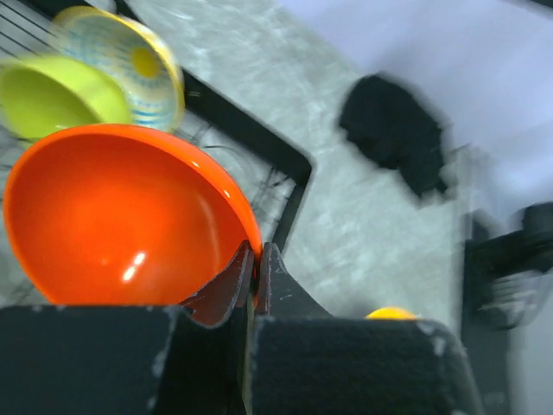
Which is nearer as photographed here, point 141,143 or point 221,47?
point 141,143

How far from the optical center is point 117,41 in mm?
320

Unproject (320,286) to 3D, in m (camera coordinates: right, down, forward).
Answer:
(0.053, 0.091, 0.399)

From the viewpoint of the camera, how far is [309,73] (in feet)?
1.91

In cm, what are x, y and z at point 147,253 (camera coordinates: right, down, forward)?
(-6.8, 2.3, 17.8)

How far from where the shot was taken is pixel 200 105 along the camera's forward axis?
1.243 ft

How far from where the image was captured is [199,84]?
14.03 inches

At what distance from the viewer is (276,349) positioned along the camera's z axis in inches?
1.24

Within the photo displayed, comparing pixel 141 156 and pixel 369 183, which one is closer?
pixel 141 156

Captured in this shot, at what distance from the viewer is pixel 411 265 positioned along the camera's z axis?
1.607 feet

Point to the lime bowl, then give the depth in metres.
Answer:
(52, 95), 0.278 metres

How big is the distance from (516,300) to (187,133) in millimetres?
574

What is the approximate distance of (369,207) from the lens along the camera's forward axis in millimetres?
501

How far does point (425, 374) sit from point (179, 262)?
0.530 ft

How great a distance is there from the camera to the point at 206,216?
16.7cm

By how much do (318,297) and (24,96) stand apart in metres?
0.34

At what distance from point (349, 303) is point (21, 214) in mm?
350

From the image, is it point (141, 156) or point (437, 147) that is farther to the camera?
point (437, 147)

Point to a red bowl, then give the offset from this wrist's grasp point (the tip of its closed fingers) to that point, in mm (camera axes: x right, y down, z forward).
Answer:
(121, 216), offset (-72, -14, 21)
